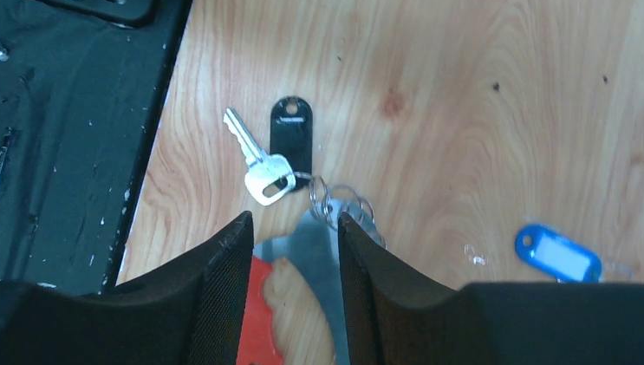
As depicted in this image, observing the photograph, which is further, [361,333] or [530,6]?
[530,6]

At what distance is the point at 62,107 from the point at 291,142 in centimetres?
11.6

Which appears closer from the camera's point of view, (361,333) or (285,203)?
(361,333)

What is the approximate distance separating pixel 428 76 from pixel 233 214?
126mm

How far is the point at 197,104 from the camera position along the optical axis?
0.189 metres

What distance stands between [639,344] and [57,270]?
22.1cm

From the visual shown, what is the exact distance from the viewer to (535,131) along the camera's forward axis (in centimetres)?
20.6

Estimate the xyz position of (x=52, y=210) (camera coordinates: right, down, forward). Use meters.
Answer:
(-0.135, 0.014, 0.181)

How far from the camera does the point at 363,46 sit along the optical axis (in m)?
0.197

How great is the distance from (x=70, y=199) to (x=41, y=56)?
73mm

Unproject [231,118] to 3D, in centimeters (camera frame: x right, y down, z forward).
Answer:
(-4.6, -3.3, 18.9)

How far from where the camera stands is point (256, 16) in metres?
0.191

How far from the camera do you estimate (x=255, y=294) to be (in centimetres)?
19.1

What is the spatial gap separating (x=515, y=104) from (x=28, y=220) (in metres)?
0.261

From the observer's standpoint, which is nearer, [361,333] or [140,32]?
[361,333]

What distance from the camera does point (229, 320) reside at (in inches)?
3.97

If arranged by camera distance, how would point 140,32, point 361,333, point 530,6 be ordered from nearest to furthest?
point 361,333 < point 140,32 < point 530,6

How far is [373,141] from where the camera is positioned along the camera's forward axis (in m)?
0.198

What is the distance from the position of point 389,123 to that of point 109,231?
0.154m

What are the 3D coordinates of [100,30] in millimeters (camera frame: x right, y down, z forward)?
(-112, -77, 182)

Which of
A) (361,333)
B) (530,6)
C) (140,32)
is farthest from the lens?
(530,6)

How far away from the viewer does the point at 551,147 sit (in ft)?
0.678

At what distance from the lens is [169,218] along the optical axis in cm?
18.8
